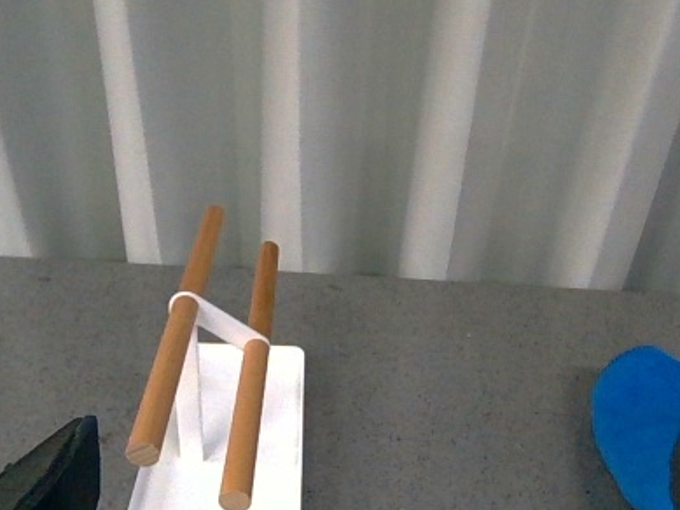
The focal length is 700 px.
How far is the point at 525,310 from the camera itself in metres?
0.673

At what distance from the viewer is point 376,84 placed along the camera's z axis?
62.7 cm

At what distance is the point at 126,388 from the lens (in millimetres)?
529

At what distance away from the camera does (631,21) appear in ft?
1.951

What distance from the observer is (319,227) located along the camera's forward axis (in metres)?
0.672

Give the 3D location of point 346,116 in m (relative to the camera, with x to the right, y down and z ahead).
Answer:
(0.006, -0.123, 0.630)

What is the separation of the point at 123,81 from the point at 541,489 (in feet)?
1.512

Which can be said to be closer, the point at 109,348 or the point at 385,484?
the point at 385,484

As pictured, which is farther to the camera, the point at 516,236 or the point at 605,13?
the point at 516,236

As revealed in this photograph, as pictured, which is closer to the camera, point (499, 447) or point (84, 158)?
point (499, 447)

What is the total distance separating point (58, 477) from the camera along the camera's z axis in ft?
0.267

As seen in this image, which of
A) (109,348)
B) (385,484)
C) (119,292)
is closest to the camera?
(385,484)

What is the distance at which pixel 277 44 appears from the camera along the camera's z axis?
0.590 m

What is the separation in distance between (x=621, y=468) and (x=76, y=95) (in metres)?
0.544

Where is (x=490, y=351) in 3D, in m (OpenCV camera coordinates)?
(0.129, 0.084, 0.604)

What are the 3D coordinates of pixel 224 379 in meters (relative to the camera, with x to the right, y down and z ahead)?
(-0.090, 0.098, 0.537)

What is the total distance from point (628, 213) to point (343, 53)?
30.6 centimetres

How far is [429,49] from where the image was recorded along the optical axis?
60.4cm

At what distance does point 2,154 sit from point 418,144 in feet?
1.260

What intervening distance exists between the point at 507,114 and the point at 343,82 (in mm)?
148

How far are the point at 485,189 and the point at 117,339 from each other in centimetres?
35.8

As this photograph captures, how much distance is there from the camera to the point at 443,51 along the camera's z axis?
0.598 meters

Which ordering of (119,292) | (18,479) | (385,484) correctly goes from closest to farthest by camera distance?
1. (18,479)
2. (385,484)
3. (119,292)
